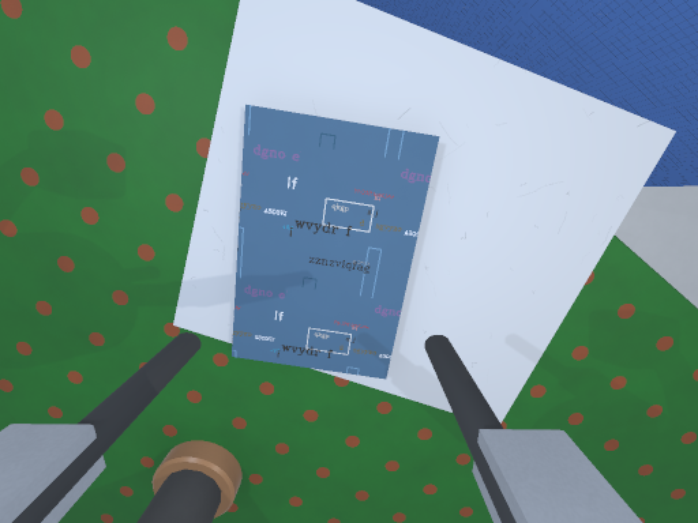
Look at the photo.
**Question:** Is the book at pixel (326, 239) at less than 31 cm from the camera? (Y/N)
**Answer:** Y.

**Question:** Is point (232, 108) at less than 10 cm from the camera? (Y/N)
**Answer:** N.

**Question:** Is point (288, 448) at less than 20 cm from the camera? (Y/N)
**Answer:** N.

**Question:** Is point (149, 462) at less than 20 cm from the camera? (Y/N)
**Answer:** N.

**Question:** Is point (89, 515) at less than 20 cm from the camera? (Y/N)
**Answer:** N.

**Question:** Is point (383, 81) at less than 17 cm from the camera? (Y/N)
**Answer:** N.

